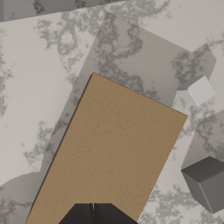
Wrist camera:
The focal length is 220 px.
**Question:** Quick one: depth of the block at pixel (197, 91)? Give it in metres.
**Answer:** about 0.263 m

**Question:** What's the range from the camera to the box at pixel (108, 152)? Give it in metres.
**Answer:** about 0.230 m

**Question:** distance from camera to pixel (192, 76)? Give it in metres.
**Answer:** about 0.288 m

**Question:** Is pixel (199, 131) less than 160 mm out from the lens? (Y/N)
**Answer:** N

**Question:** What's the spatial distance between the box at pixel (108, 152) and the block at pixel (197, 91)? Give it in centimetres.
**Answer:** about 12.3 cm

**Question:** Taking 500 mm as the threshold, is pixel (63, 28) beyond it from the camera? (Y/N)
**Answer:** N

